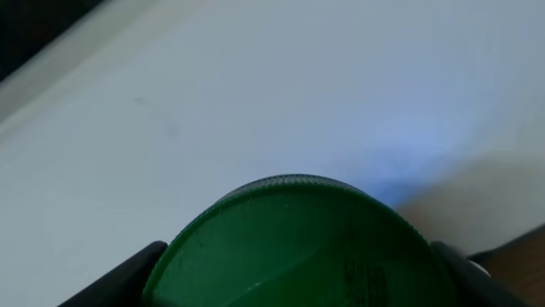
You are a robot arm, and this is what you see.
Calculate the distance from the spot at (311, 80) to the spot at (204, 98). In millimeters, please.

74

Calculate the distance from the spot at (135, 126) to the spot at (123, 129). In millimeters, please.

9

Calculate the distance from the spot at (199, 190) to the spot at (460, 170). In millimeters, please.

214

